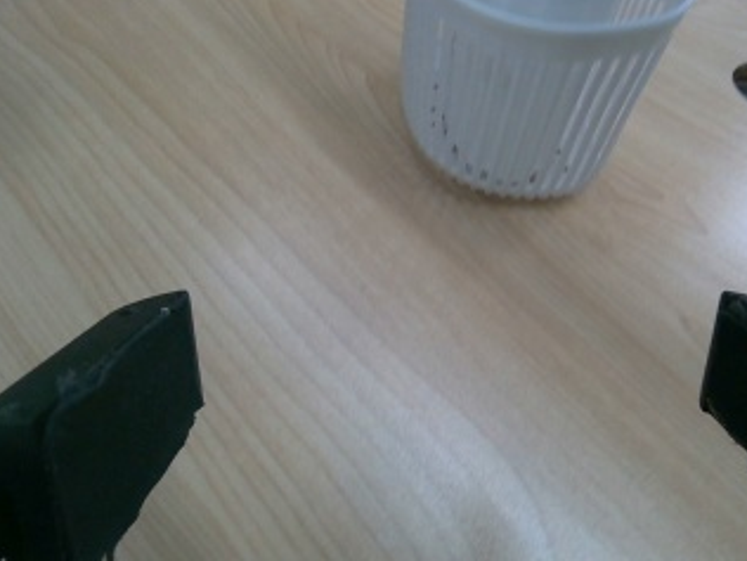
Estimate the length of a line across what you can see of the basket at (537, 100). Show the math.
Real size ~ 9.7 cm
Opposite edges: (403, 95), (637, 95)
Size in pixels = 637 - 403 = 234 px
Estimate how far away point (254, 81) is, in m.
0.28
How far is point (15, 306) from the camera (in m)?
0.20
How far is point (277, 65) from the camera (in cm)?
28.5
